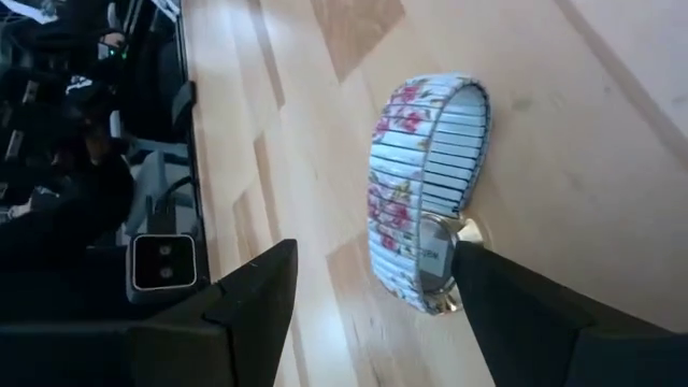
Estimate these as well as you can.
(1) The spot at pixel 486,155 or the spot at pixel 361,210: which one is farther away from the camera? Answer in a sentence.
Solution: It's the spot at pixel 361,210.
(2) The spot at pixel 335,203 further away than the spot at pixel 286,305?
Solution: yes
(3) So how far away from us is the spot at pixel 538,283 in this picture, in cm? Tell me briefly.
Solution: Somewhere near 7.6 centimetres.
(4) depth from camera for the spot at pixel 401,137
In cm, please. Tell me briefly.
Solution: Approximately 9.4 centimetres.
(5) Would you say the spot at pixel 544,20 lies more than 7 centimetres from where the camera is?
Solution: yes
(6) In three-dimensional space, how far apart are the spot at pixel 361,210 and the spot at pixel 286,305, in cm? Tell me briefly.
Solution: About 7.1 centimetres.
